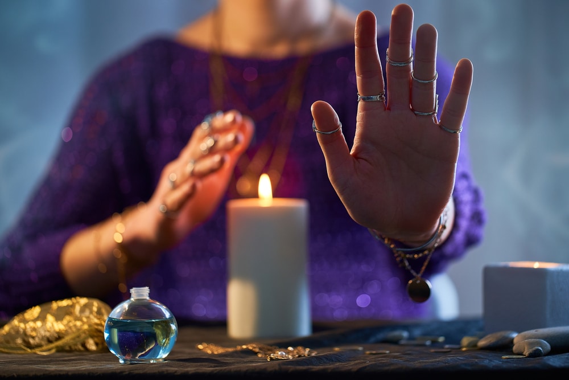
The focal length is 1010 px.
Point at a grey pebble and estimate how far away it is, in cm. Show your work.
Location: (497, 339)
Opposite edges: (476, 344), (517, 334)
Apparent span = √((517 - 476)² + (344 - 334)²) = 42 px
Actual span ≈ 3.4 cm
Distance from the camera = focal length × actual span / apparent span = 1010 × 3.4 / 42 = 81.8 cm
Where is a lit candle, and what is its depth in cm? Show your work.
Location: (268, 266)
Opposite edges: (266, 174), (268, 336)
Apparent span = √((268 - 266)² + (336 - 174)²) = 162 px
Actual span ≈ 15.1 cm
Distance from the camera = focal length × actual span / apparent span = 1010 × 15.1 / 162 = 94.1 cm
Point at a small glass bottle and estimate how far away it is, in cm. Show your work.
Location: (140, 329)
Opposite edges: (139, 362), (141, 287)
Apparent span = √((141 - 139)² + (362 - 287)²) = 75 px
Actual span ≈ 5.6 cm
Distance from the camera = focal length × actual span / apparent span = 1010 × 5.6 / 75 = 75.4 cm
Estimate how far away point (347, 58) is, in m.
1.317
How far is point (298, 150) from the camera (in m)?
1.313
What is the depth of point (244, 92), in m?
1.373
